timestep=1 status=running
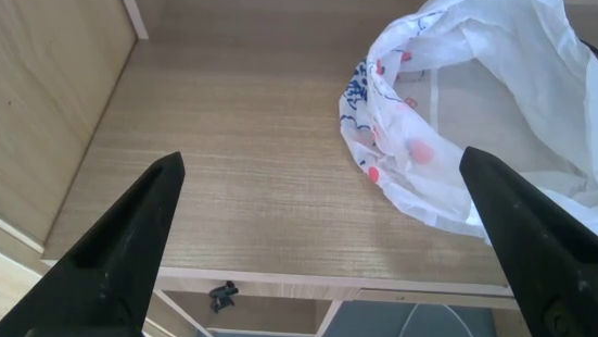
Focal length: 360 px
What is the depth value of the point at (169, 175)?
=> 113 mm
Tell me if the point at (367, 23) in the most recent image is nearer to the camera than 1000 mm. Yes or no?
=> yes
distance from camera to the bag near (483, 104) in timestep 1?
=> 437 mm
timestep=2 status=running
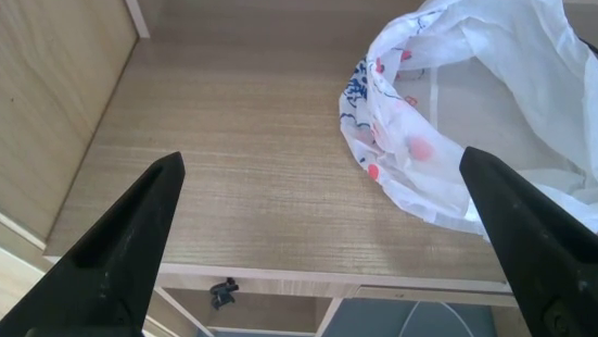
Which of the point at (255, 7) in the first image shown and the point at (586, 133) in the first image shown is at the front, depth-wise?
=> the point at (586, 133) in the first image shown
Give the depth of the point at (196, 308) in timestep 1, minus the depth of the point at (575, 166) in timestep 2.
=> 310 mm
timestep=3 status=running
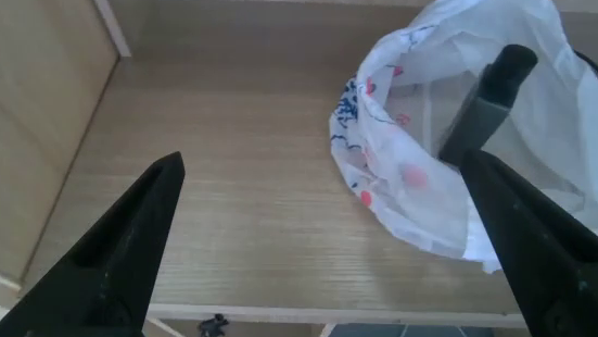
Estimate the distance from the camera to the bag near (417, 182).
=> 302 mm
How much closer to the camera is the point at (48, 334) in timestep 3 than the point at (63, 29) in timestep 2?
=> 267 mm
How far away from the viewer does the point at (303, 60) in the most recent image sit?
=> 472 mm
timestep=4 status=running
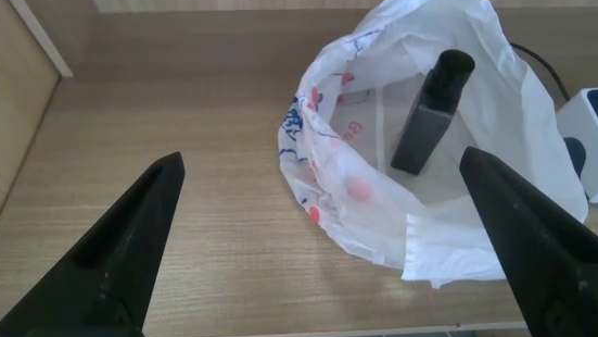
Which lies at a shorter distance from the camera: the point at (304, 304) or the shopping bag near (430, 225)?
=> the shopping bag near (430, 225)
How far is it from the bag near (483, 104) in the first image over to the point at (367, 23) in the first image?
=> 198 mm
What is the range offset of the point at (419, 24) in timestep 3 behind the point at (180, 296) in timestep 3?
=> 94 mm
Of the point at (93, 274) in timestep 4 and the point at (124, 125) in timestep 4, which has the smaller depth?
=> the point at (93, 274) in timestep 4
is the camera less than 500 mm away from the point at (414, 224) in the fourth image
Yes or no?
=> yes
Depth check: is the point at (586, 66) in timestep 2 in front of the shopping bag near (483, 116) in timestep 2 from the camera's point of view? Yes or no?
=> yes
